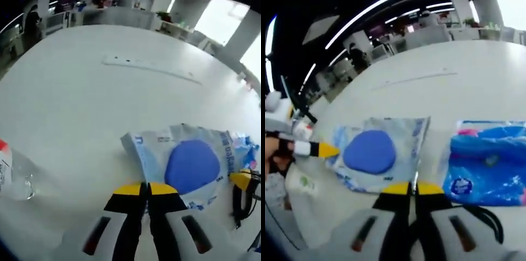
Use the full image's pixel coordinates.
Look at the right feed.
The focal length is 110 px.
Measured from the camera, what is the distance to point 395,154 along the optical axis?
0.153 m

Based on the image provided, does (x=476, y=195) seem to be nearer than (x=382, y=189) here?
Yes

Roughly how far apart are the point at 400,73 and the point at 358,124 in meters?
0.256

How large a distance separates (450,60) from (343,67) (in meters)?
5.602

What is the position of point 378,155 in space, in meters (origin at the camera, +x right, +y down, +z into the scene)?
(-0.024, 0.036, 0.161)

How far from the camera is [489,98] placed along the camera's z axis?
141 mm

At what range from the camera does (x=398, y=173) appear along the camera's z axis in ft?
0.438

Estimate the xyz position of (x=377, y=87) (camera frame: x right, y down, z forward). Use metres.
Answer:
(-0.070, -0.157, 0.393)

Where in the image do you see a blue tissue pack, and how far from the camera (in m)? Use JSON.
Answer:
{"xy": [498, 163], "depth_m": 0.073}

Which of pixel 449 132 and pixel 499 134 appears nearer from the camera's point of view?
pixel 499 134

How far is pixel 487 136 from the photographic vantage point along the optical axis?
0.104 m

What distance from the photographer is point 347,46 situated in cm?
383.4

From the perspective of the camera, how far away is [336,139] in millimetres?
230

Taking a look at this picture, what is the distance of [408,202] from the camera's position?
3.10 inches

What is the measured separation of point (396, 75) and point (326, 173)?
38.2 centimetres

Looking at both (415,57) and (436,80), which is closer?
(436,80)

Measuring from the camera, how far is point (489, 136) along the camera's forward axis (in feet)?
0.335

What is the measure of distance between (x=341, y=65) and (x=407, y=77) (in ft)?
18.311
